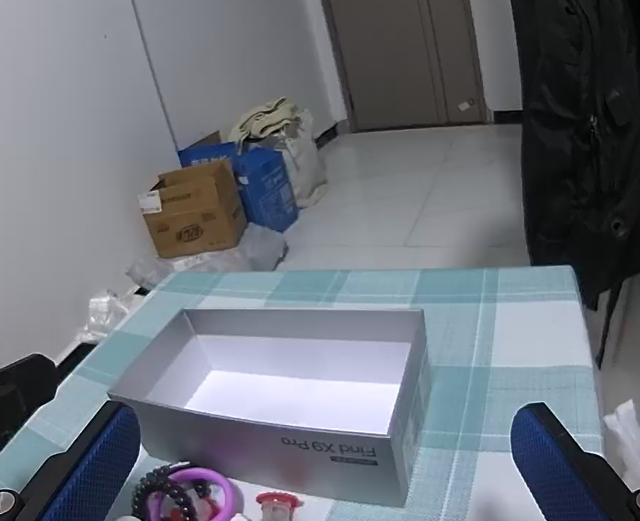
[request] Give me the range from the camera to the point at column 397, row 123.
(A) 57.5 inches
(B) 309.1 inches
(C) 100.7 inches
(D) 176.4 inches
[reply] (C)
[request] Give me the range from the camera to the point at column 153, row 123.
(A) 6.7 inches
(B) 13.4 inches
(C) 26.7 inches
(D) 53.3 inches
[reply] (D)
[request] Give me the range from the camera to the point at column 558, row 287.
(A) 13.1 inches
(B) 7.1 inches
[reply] (A)
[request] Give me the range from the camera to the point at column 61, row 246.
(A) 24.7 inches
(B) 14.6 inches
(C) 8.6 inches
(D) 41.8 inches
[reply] (D)
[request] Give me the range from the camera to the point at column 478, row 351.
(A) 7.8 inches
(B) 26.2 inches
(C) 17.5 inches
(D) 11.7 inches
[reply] (D)
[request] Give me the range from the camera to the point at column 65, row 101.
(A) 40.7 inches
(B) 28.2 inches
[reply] (A)
